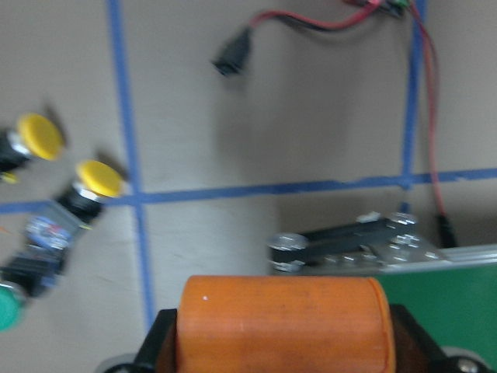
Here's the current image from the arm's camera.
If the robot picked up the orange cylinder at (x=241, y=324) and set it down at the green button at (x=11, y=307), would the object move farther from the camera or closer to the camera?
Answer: Farther.
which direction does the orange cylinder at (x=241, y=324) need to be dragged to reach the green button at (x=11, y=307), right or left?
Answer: Left.
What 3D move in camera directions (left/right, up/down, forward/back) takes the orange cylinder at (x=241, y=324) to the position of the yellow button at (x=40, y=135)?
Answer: 16.9cm left, 9.2cm up and 16.5cm forward.
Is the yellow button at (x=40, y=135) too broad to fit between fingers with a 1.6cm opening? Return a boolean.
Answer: True
